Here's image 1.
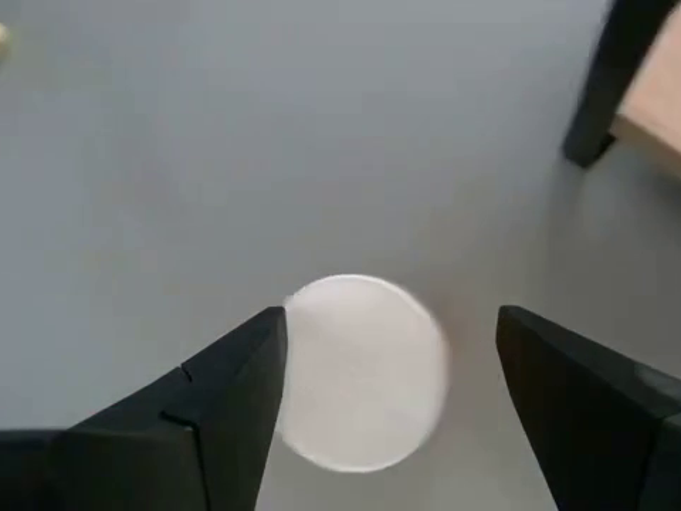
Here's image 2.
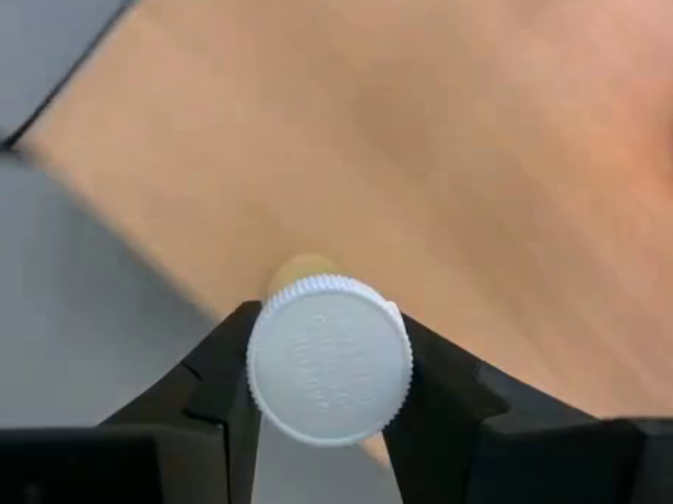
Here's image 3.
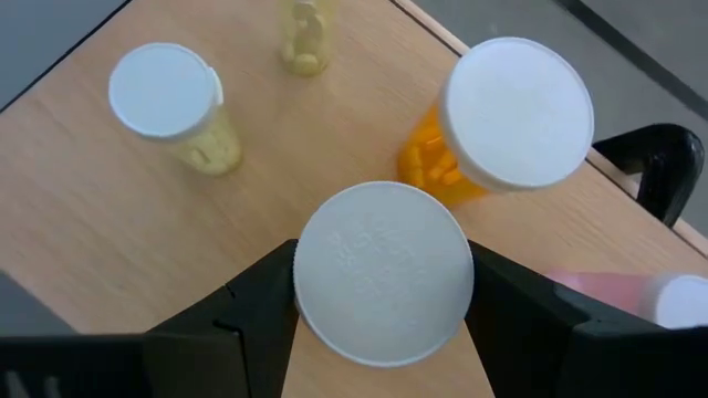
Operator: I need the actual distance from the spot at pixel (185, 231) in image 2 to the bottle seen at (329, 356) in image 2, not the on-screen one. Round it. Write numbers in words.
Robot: Three inches.
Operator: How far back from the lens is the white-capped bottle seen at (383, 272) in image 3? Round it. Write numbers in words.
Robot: Three inches.
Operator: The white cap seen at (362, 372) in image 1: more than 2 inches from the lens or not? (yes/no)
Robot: Yes.
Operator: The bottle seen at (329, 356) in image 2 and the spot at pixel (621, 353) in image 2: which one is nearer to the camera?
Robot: The bottle seen at (329, 356) in image 2.
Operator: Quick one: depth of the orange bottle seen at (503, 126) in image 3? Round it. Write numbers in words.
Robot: Four inches.
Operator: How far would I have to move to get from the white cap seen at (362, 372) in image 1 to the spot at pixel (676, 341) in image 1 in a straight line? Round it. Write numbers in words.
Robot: Four inches.
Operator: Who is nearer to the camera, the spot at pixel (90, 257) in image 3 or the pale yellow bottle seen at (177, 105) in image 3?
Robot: The pale yellow bottle seen at (177, 105) in image 3.
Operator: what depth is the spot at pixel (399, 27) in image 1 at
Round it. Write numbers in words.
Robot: Seven inches.
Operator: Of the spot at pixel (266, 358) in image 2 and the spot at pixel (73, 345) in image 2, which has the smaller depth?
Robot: The spot at pixel (266, 358) in image 2.
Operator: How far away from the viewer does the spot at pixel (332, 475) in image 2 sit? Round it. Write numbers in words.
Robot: Eight inches.
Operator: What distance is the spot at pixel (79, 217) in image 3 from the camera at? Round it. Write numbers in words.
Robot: Six inches.
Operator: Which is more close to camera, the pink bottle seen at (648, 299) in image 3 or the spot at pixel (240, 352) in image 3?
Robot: The spot at pixel (240, 352) in image 3.
